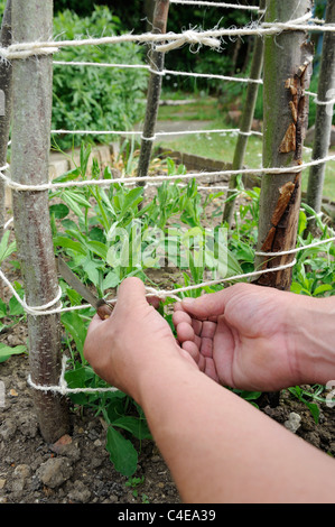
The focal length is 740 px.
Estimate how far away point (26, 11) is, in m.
0.77
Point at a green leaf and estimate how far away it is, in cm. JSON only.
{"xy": [121, 452], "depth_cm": 90.9}
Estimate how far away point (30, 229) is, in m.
0.84
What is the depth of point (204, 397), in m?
0.70
